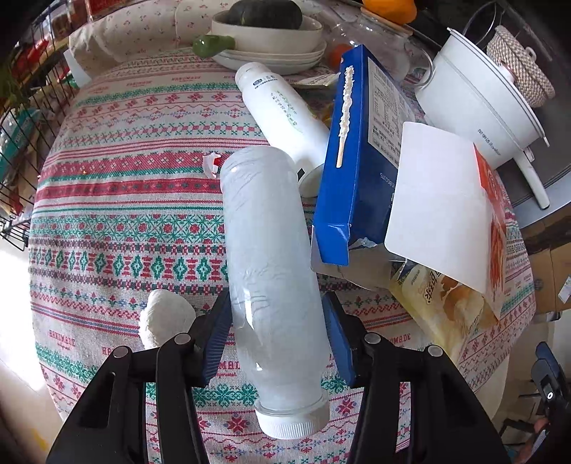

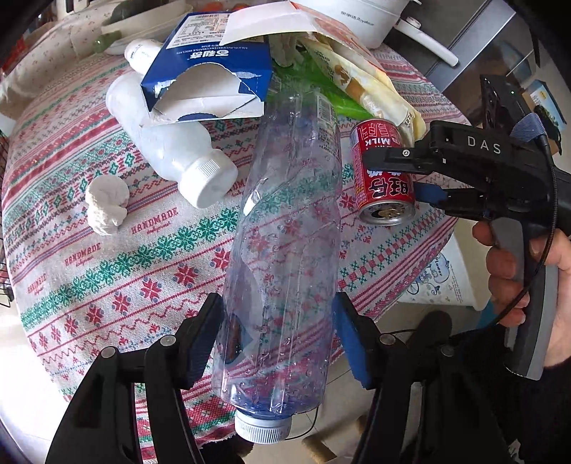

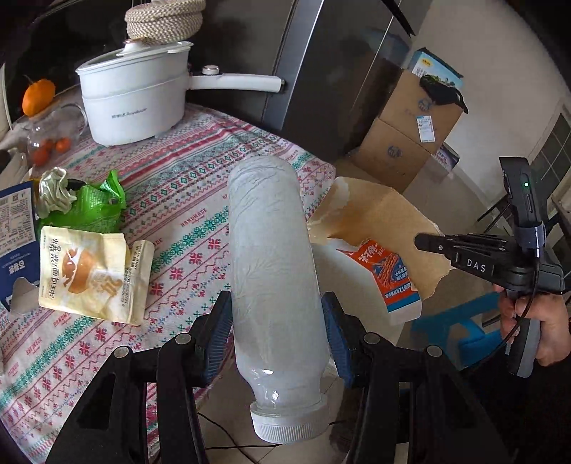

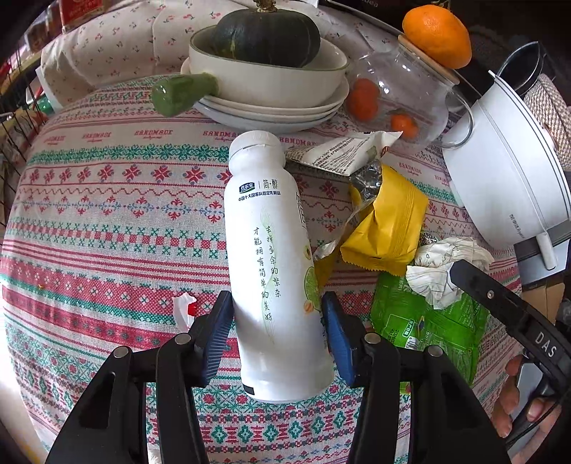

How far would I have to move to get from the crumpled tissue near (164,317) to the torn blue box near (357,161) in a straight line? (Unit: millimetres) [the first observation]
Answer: 139 millimeters
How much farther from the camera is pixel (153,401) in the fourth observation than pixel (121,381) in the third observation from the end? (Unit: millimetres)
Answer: 57 millimeters
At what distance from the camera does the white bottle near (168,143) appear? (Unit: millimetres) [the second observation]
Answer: 132 millimeters
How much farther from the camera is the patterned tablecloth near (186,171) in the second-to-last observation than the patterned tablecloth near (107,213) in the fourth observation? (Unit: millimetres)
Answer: 184 millimeters
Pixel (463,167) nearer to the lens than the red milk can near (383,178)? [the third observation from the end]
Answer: yes
